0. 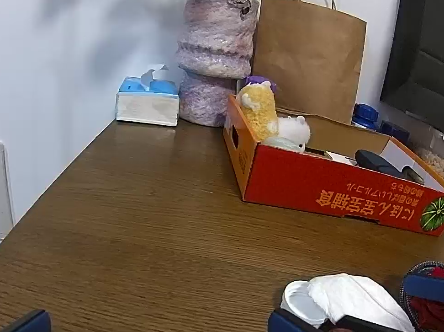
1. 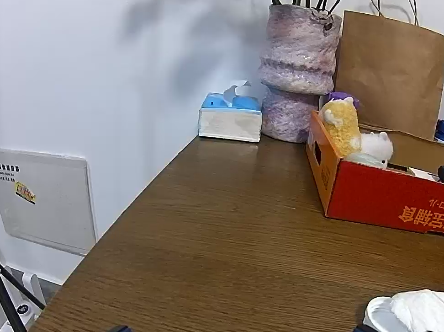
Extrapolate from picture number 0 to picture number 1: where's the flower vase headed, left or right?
right
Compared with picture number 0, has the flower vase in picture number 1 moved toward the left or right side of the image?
right
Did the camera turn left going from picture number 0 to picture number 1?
yes
